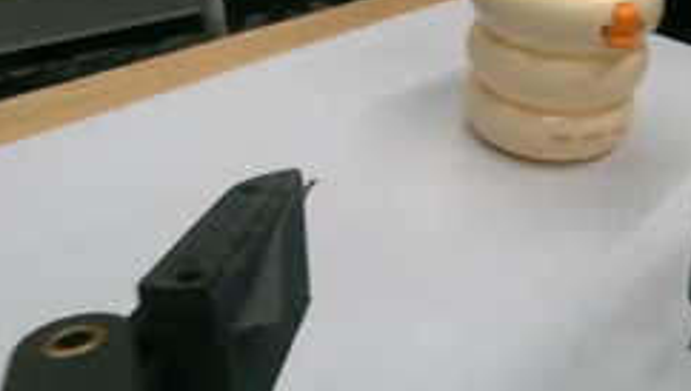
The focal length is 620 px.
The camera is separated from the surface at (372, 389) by 22.7 cm.
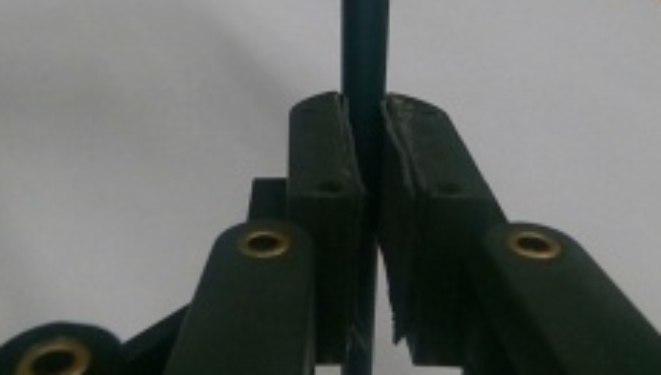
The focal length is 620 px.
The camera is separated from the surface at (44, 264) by 17.3 cm.
